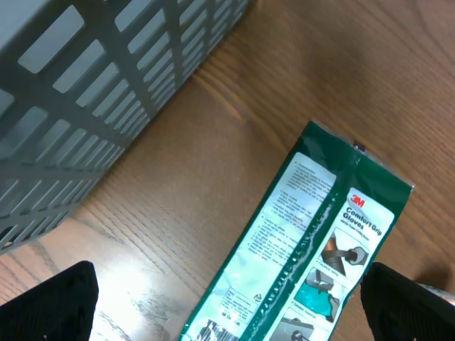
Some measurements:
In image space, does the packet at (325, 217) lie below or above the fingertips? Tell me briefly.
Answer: The packet at (325, 217) appears above the fingertips in the picture.
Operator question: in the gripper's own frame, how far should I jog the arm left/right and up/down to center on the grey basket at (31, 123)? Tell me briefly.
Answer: Shift 3.2 inches to the left and 1.3 inches up.
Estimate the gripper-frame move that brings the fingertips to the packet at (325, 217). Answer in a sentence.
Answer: It's 4.1 inches to the right, 4.6 inches down and 8.0 inches forward in the gripper's frame.
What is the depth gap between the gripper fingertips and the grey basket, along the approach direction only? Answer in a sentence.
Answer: For the fingertips to be even with the grey basket, the arm must advance 2.0 inches.
